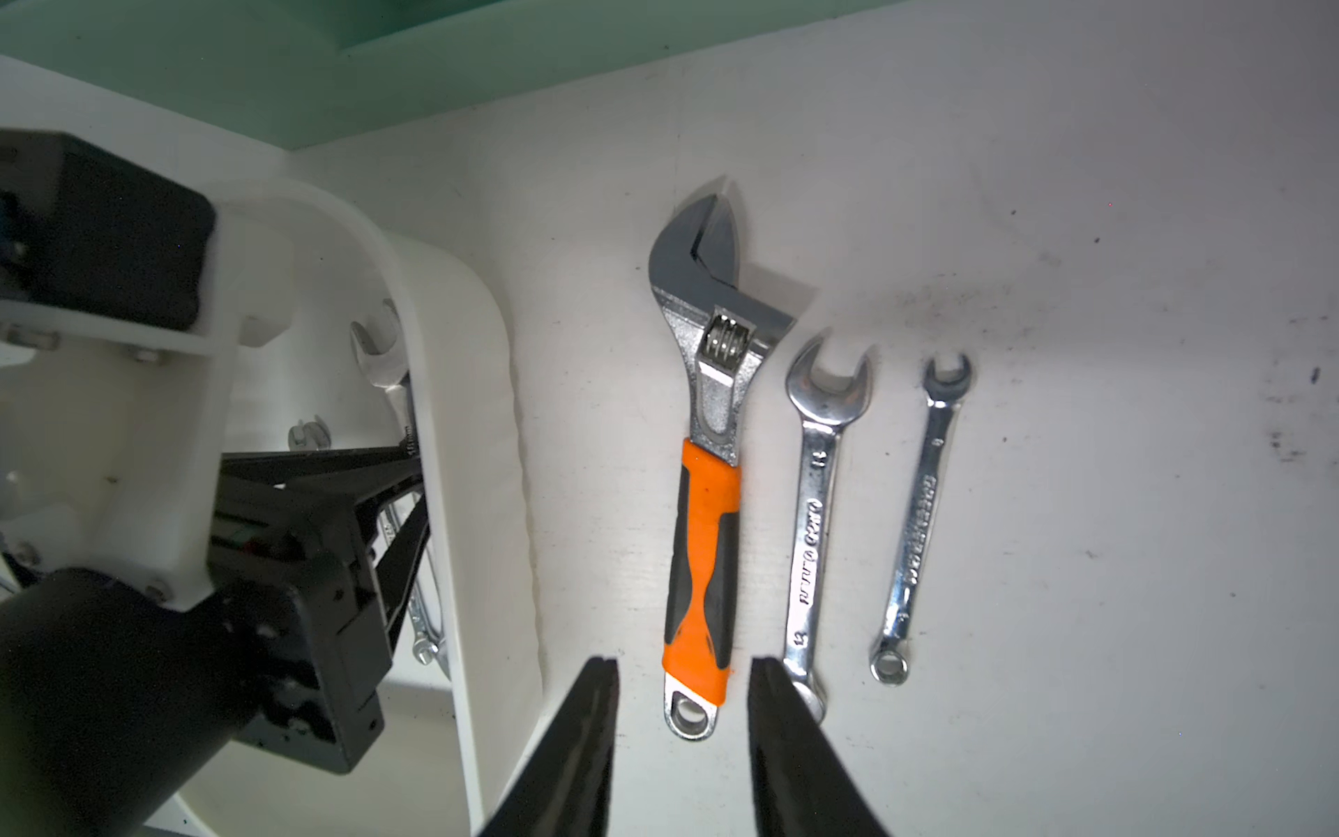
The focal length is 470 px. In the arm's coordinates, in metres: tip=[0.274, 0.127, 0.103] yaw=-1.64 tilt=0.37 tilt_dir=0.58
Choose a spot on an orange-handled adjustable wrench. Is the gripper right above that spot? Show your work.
Orange-handled adjustable wrench: at (706, 537)
Spot straight below the gripper: (724, 521)
Gap right in the picture ≈ -0.007 m
Gap up in the picture ≈ -0.006 m
Picture right, in the arm's axes = (cos(yaw), sin(yaw)) = (cos(-1.64), sin(-1.64)) = (-0.069, -0.998)
Picture up, in the arm's axes = (-sin(yaw), cos(yaw)) = (0.998, -0.069)
Move = gap right · picture right + gap up · picture up = -0.007 · (-0.069, -0.998) + (-0.006) · (0.998, -0.069) = (-0.006, 0.007) m
New position = tip + move = (0.274, 0.127) + (-0.006, 0.007) = (0.268, 0.134) m
Length of the move = √((-0.006)² + 0.007²) = 0.009 m
Lined up (within 0.02 m)? 0.009 < 0.02, so yes
